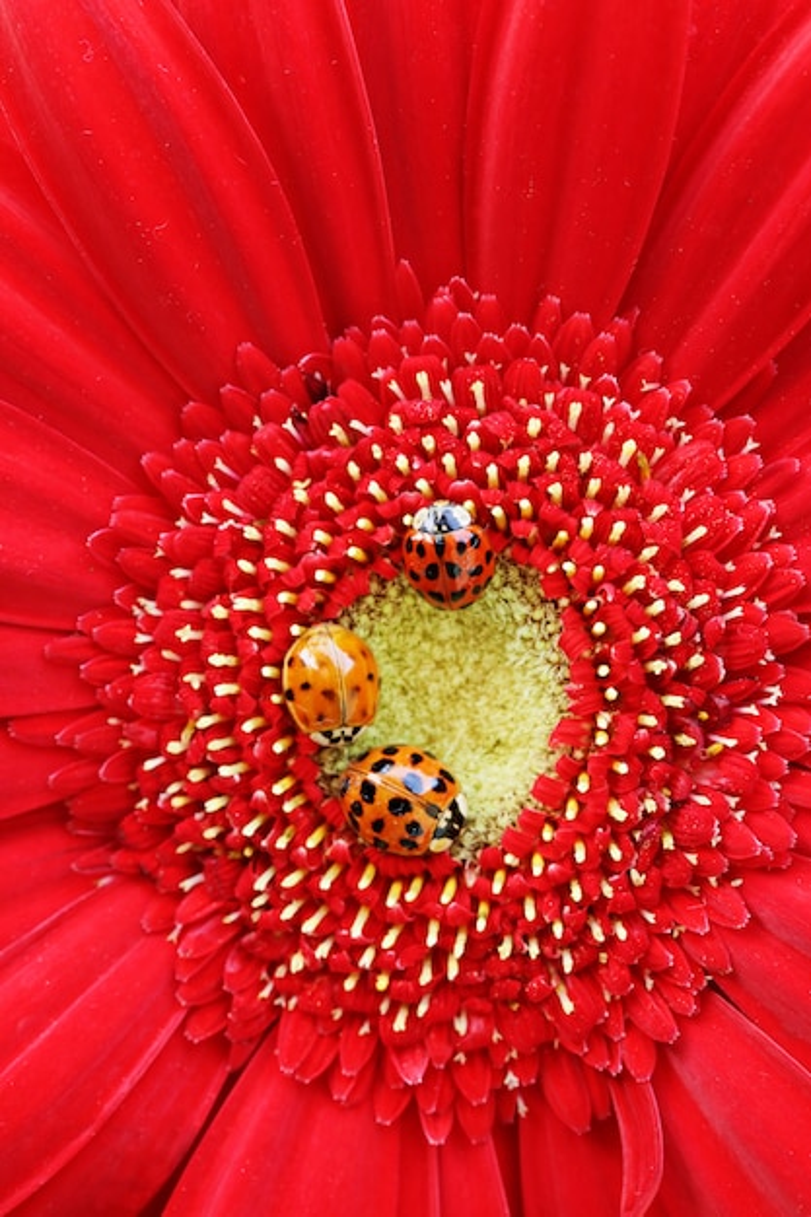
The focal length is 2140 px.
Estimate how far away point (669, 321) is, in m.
0.115
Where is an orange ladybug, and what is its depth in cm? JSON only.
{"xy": [403, 799], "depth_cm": 10.9}
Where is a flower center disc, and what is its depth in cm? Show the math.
Location: (469, 691)
Endpoints: (403, 582), (500, 838)
Span in pixels = √((500 - 403)² + (838 - 582)²) = 274 px
Real span ≈ 1.5 cm
Depth = focal length × real span / span in pixels = 2140 × 1.5 / 274 = 11.7 cm
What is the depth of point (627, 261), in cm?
11.3
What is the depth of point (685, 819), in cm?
11.3
